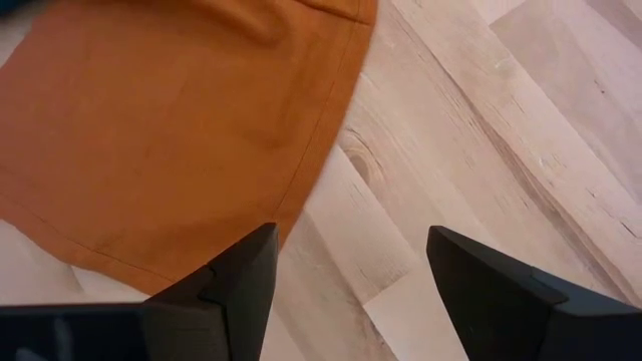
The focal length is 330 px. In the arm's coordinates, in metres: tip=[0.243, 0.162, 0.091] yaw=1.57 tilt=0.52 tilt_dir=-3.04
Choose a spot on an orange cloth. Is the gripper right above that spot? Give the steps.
Orange cloth: at (175, 98)
Spot straight below the gripper: (344, 237)
Offset right in the image ≈ -0.113 m
Offset up in the image ≈ 0.092 m
Image right, in the arm's axes = (cos(yaw), sin(yaw)) = (cos(1.57), sin(1.57)) = (0.001, 1.000)
Image up, in the arm's axes = (-sin(yaw), cos(yaw)) = (-1.000, 0.001)
Move = offset right × image right + offset up × image up = -0.113 × (0.001, 1.000) + 0.092 × (-1.000, 0.001) = (-0.092, -0.113) m
New position = tip + move = (0.243, 0.162) + (-0.092, -0.113) = (0.151, 0.049) m
Distance to move = √((-0.092)² + (-0.113)²) = 0.146 m
Lined up (within 0.02 m)? 0.146 ≥ 0.02, so no
